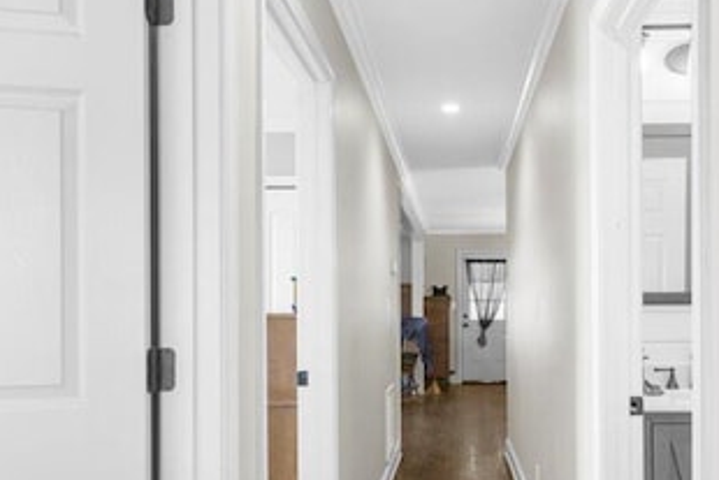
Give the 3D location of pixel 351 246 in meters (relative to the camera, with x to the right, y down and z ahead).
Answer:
(-0.02, 0.04, 3.33)

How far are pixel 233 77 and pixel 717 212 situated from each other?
3.19 ft

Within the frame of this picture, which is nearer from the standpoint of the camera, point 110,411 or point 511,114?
point 110,411

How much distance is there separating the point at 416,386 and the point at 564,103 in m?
7.54

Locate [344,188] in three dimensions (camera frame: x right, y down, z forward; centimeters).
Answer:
(-5, -21, 313)

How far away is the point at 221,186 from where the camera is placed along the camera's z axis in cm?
147

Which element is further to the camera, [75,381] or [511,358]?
[511,358]

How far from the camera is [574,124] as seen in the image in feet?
8.26

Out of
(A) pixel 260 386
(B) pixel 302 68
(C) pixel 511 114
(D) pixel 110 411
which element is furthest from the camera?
(C) pixel 511 114

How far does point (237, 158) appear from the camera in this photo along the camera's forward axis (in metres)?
1.57

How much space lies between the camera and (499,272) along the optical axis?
11.1 m

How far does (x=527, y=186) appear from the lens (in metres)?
4.20

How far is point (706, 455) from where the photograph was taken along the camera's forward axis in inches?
41.3

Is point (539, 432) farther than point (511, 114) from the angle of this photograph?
No

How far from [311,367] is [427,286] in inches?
335

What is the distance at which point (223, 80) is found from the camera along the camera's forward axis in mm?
1493

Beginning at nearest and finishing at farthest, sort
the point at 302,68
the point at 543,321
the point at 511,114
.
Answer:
1. the point at 302,68
2. the point at 543,321
3. the point at 511,114

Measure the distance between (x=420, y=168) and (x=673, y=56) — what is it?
3.65 metres

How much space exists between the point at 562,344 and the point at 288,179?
257cm

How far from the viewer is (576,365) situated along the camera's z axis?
2.41m

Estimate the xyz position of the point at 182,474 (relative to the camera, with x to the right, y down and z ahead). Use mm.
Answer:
(-347, 469, 1416)

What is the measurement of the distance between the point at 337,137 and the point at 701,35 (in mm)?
1927

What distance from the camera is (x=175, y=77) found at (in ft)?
4.90
